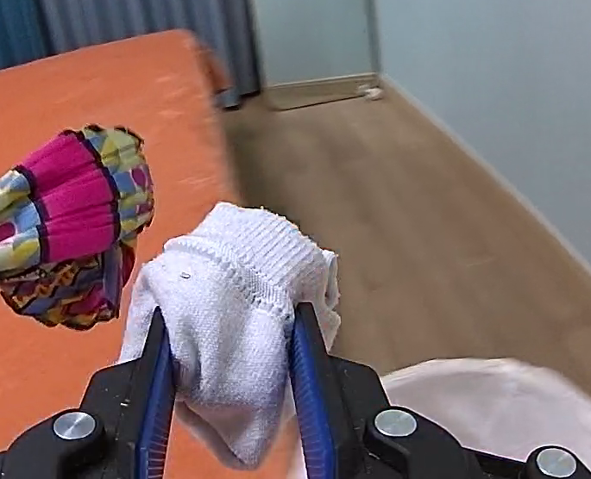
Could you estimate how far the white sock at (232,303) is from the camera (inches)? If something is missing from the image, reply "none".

4.6in

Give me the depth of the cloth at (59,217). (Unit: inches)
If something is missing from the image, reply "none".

5.4in

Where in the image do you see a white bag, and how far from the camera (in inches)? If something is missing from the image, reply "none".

(534,415), 16.0in

